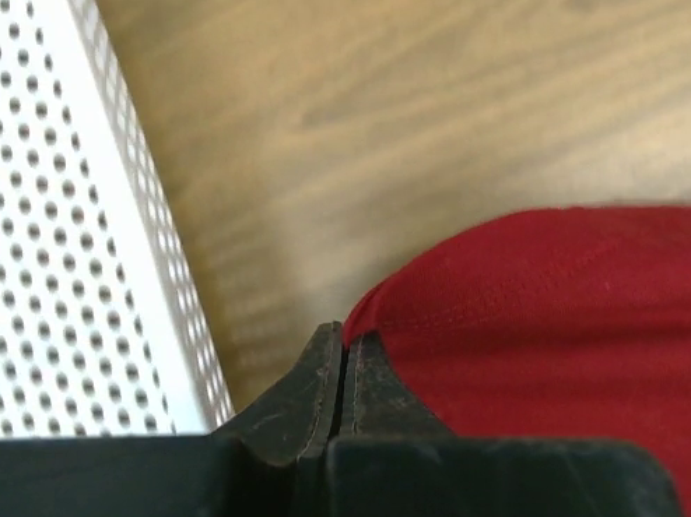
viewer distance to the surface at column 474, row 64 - 23.0 centimeters
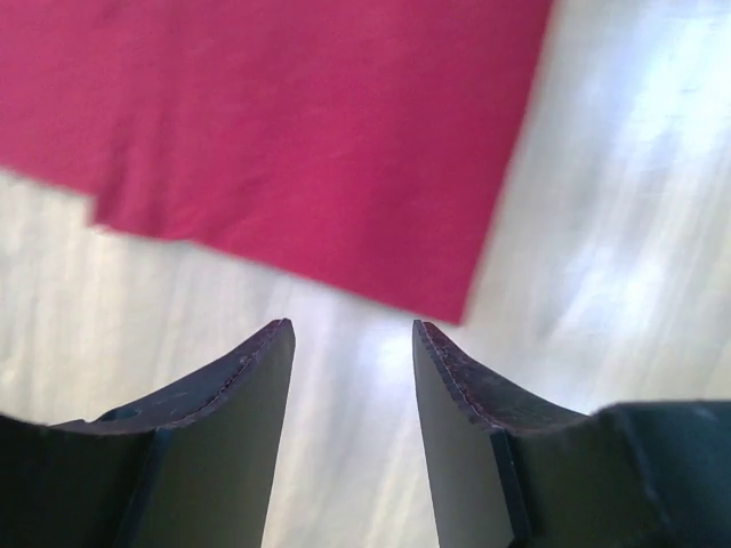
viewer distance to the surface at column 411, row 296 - 22.1 centimeters
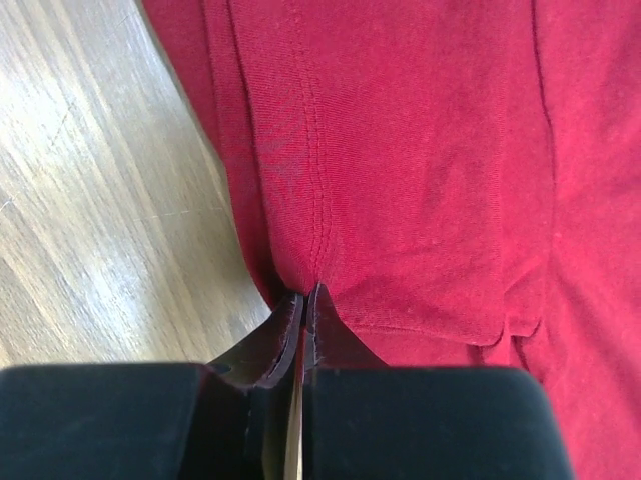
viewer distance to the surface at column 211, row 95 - 13.5 centimeters
